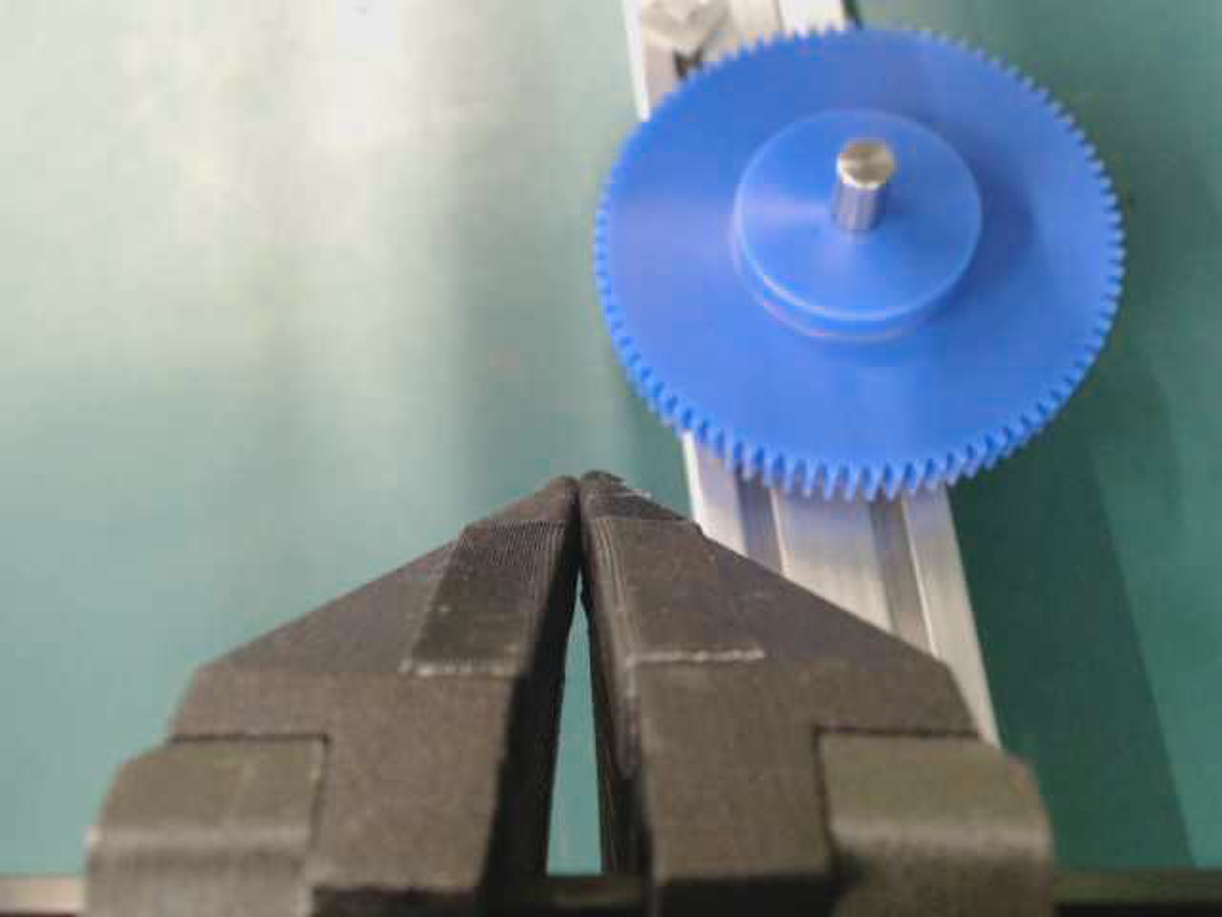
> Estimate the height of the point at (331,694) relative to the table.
23.5 cm.
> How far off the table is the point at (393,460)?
0.0 cm.
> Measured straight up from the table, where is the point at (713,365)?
5.1 cm.
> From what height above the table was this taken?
30.3 cm.
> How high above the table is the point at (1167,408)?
0.0 cm.
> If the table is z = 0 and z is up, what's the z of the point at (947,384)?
5.1 cm.
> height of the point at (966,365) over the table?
5.1 cm.
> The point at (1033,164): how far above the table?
5.2 cm.
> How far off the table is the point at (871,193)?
7.7 cm.
